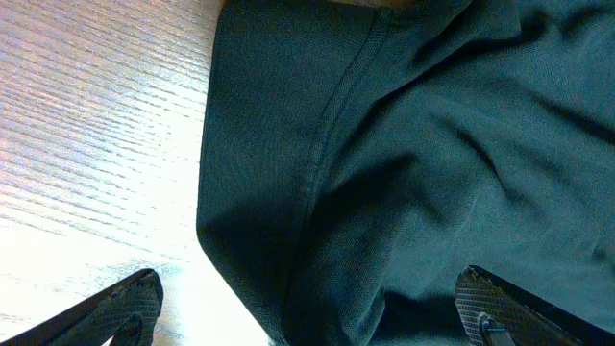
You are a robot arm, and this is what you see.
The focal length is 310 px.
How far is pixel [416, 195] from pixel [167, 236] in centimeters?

That's roughly 15.7 cm.

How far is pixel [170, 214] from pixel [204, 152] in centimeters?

That's roughly 4.5 cm.

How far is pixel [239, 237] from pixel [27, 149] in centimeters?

That's roughly 12.0 cm.

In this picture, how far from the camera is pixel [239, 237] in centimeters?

Depth: 19.4 cm.

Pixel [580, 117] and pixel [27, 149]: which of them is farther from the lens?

Pixel [580, 117].

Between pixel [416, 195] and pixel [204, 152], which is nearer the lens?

Pixel [204, 152], by the look of it.

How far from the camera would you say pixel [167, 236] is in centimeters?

I'd estimate 19.0 cm.

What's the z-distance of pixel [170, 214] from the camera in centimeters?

Estimated at 18.4 cm.

